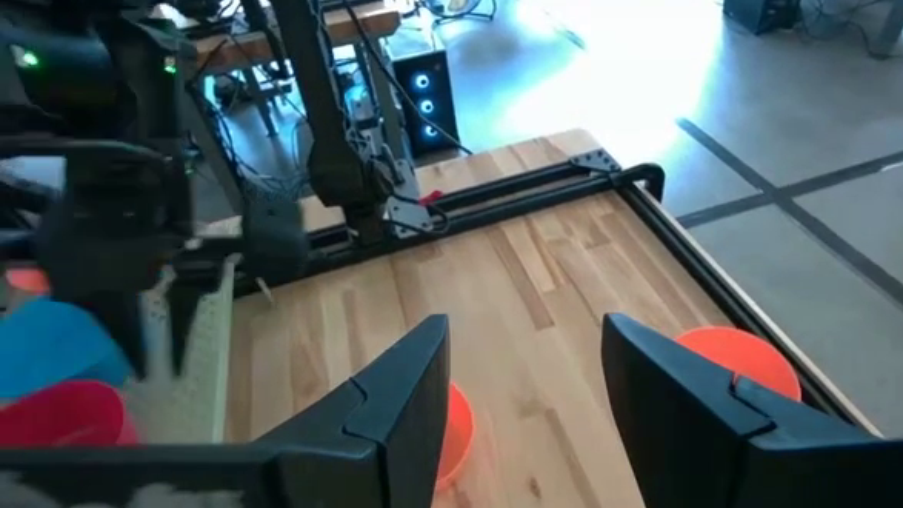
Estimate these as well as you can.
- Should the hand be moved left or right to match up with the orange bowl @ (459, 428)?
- left
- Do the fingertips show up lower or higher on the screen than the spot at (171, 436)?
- higher
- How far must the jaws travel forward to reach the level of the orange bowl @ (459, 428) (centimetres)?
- roughly 31.2 centimetres
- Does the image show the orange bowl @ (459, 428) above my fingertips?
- no
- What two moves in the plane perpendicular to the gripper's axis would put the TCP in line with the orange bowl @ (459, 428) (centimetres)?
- 4.2 centimetres to the left, then 28.0 centimetres down
